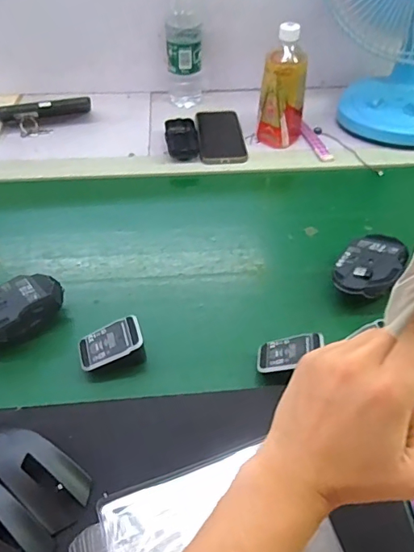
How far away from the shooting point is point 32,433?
42.1 centimetres

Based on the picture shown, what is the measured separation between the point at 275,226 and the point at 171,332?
0.768ft

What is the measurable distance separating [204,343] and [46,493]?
21.7 centimetres

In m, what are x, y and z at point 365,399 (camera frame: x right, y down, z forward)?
(0.084, 0.065, 0.250)

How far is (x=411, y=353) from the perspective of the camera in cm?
25.8

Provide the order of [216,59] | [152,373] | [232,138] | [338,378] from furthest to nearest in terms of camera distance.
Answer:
1. [216,59]
2. [232,138]
3. [152,373]
4. [338,378]

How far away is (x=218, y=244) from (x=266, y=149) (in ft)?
0.768

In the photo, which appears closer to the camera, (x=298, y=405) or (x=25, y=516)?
(x=298, y=405)

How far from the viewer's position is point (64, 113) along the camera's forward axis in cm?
83.1

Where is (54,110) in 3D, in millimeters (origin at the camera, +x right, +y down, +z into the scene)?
(-265, -288, 817)

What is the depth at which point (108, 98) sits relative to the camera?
894 millimetres

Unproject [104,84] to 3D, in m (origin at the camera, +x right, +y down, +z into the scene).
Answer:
(-0.195, -0.365, 0.896)

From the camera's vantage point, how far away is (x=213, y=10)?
0.833 metres

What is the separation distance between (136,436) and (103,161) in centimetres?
47.5

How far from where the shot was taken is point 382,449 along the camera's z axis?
9.84 inches

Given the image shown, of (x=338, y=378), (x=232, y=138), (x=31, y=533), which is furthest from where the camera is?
(x=232, y=138)

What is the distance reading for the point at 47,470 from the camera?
0.406m

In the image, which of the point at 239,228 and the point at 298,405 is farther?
the point at 239,228

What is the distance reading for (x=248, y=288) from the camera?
0.587 meters

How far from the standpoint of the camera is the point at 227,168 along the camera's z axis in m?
0.743

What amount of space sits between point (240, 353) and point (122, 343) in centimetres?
13.0

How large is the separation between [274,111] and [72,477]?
1.962ft

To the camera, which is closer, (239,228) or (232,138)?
(239,228)
